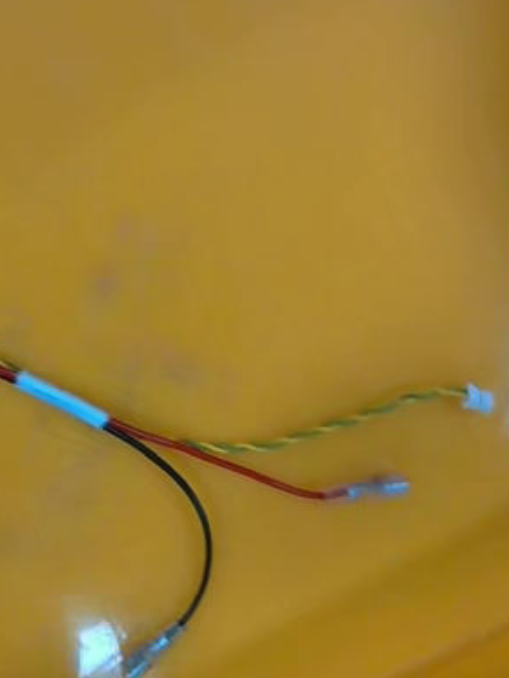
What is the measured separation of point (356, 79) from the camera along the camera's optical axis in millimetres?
164

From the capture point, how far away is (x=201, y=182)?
6.39 inches

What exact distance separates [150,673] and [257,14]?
179 mm

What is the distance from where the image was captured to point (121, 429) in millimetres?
174

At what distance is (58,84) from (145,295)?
5.1 centimetres

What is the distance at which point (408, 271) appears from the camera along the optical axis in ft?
0.589

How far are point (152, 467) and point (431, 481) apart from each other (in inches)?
3.16

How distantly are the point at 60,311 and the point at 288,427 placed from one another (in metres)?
0.067

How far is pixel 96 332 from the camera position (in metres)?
0.167

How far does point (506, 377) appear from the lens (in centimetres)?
19.4

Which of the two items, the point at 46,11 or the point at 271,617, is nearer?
the point at 46,11

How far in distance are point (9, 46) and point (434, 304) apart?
119 millimetres

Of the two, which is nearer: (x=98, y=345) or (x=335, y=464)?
(x=98, y=345)

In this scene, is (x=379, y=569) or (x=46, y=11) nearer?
(x=46, y=11)

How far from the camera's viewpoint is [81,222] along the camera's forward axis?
0.522ft

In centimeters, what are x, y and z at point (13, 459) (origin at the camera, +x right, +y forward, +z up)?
(-6.1, 17.1, -3.1)

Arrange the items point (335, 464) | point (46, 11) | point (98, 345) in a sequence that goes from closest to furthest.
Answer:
point (46, 11), point (98, 345), point (335, 464)

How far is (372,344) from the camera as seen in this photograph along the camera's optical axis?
183mm

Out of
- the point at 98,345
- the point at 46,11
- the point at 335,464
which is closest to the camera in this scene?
the point at 46,11

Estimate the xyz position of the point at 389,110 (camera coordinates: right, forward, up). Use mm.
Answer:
(32, 167, 54)

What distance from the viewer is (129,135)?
6.15 inches

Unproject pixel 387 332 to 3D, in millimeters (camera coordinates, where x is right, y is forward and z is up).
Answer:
(35, 183, 2)

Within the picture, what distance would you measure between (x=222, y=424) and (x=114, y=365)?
33 mm
